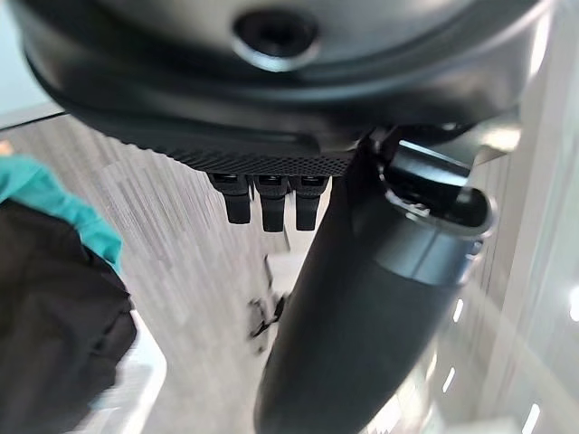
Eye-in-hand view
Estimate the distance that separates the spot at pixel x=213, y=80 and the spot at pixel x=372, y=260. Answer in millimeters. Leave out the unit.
53
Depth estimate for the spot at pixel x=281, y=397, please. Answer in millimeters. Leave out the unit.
98
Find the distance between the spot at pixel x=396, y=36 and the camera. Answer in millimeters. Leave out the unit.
48
